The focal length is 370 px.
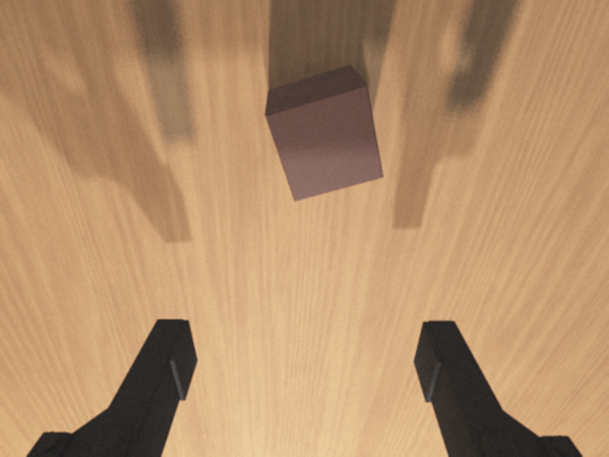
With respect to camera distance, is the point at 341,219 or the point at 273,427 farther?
the point at 273,427

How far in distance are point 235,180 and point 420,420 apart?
20.8 centimetres

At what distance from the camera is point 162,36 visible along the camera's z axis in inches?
4.41

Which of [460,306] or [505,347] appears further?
[505,347]

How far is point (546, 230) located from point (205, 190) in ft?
0.484

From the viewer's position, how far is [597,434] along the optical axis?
0.269 m

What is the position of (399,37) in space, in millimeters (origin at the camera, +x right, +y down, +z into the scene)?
(30, -60, 115)

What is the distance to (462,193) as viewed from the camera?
14.9 centimetres

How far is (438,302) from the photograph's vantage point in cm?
18.3

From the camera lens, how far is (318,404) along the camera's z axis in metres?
0.228

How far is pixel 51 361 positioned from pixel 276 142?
0.181m

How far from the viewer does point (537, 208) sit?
0.154m

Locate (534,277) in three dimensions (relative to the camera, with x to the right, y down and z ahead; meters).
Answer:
(0.111, 0.024, 0.177)

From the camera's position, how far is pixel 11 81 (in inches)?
4.60

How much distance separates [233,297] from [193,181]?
0.204ft

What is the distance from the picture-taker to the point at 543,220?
158 mm

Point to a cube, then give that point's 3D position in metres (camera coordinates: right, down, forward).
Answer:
(324, 132), at (0.006, -0.027, 0.102)

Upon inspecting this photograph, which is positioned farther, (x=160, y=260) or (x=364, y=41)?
(x=160, y=260)
